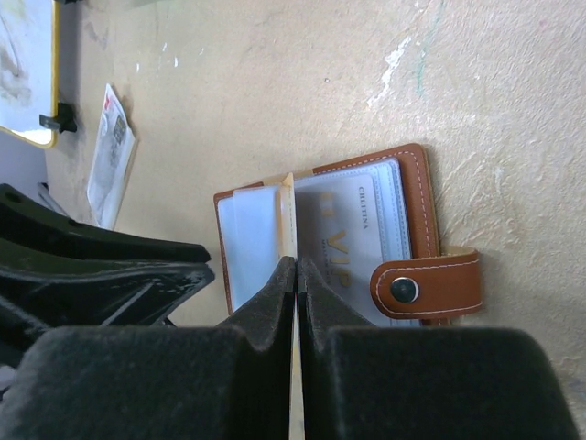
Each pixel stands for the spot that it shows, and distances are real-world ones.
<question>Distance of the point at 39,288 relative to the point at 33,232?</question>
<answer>The real-world distance between the point at 33,232 and the point at 39,288 is approximately 3.9 cm.</answer>
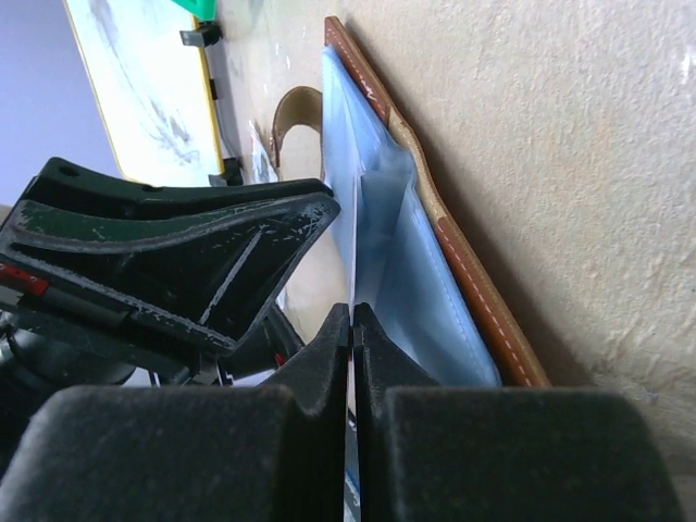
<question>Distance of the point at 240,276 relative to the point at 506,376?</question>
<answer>The real-world distance between the point at 506,376 and the point at 240,276 is approximately 11.9 cm.</answer>
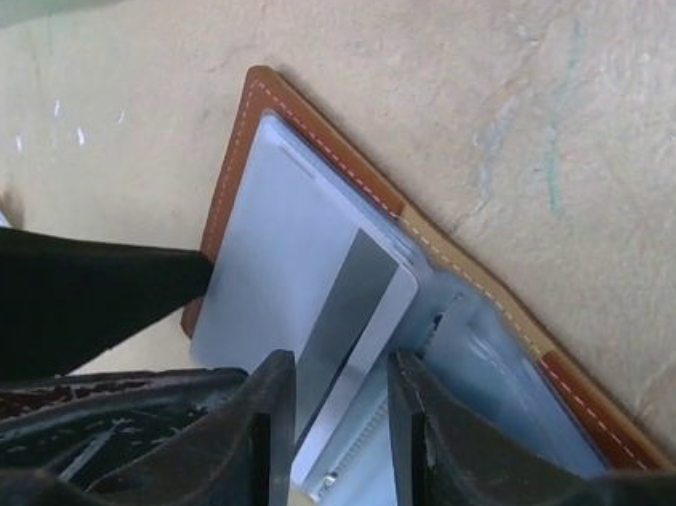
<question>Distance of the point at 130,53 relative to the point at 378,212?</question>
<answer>The real-world distance between the point at 378,212 and the point at 130,53 is approximately 12.0 cm.</answer>
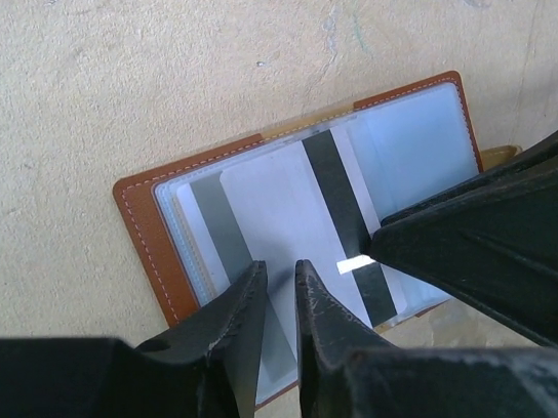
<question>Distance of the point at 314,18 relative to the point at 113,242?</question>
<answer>The real-world distance between the point at 113,242 and the point at 314,18 is approximately 11.8 cm.</answer>
